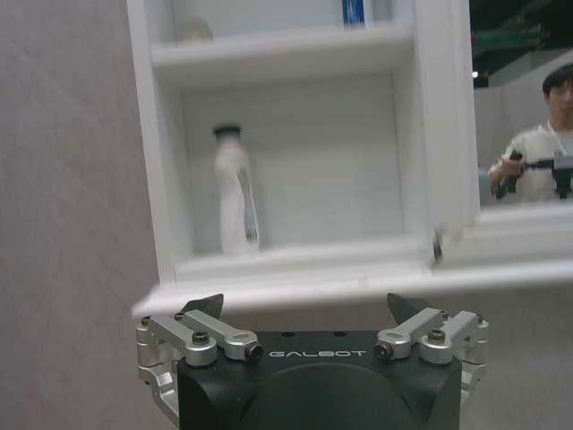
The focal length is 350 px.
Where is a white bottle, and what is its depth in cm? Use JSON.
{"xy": [239, 223], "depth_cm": 36.5}
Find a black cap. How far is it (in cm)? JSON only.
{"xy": [224, 129], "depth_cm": 36.6}
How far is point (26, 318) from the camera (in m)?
0.441
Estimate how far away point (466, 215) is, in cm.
31.1
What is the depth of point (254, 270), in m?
0.331
